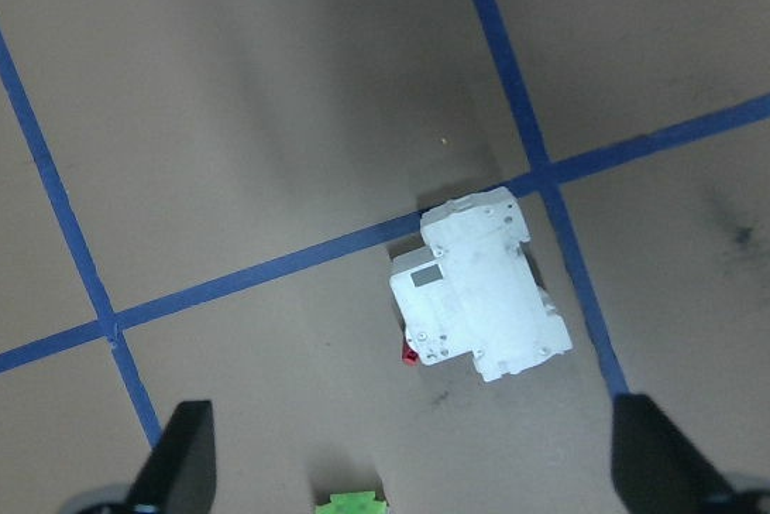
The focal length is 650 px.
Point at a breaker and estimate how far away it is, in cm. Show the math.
Pixel: (480, 288)
Edge pixels: (402, 319), (529, 270)
Apparent size = sqrt((529 - 402)^2 + (319 - 270)^2) = 136 px
Real size ≈ 6.1 cm
Distance = focal length * real size / apparent size = 650 * 6.1 / 136 = 29.2 cm
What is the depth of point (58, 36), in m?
0.331
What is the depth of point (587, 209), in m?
0.317
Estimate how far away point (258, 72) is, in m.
0.324
